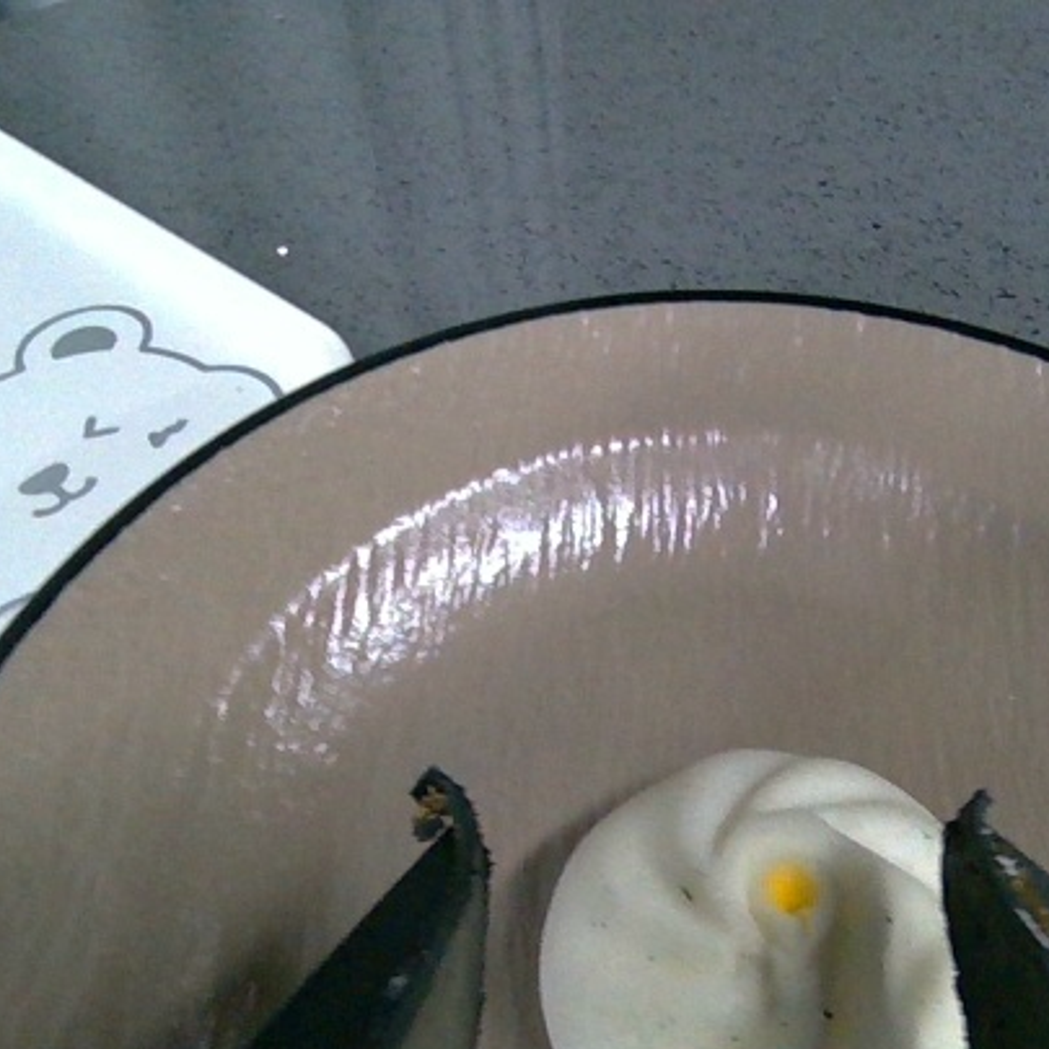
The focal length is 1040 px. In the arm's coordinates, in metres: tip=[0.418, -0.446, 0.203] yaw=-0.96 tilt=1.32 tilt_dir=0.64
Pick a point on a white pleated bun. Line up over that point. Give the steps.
White pleated bun: at (767, 995)
Where the gripper would land: (702, 938)
Offset right in the image: about 0.006 m
Offset up in the image: about -0.007 m
Image right, in the arm's axes = (cos(yaw), sin(yaw)) = (cos(-0.96), sin(-0.96)) = (0.574, -0.819)
Image up, in the arm's axes = (-sin(yaw), cos(yaw)) = (0.819, 0.574)
Move = offset right * image right + offset up * image up = 0.006 * (0.574, -0.819) + (-0.007) * (0.819, 0.574) = (-0.002, -0.009) m
Target = tip + move = (0.418, -0.446) + (-0.002, -0.009) = (0.416, -0.455) m
Distance to move = sqrt((-0.002)^2 + (-0.009)^2) = 0.009 m
Lined up before the move (within 0.02 m)? 0.009 < 0.02, so yes
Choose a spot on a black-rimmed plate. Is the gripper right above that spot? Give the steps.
Black-rimmed plate: at (819, 573)
Where the gripper would land: (702, 938)
Offset right in the image: about 0.025 m
Offset up in the image: about 0.081 m
Image right, in the arm's axes = (cos(yaw), sin(yaw)) = (cos(-0.96), sin(-0.96)) = (0.574, -0.819)
Image up, in the arm's axes = (-sin(yaw), cos(yaw)) = (0.819, 0.574)
Move = offset right * image right + offset up * image up = 0.025 * (0.574, -0.819) + 0.081 * (0.819, 0.574) = (0.081, 0.026) m
Target = tip + move = (0.418, -0.446) + (0.081, 0.026) = (0.499, -0.420) m
Distance to move = sqrt(0.081^2 + 0.026^2) = 0.085 m
Lined up (within 0.02 m)? 0.085 >= 0.02, so no
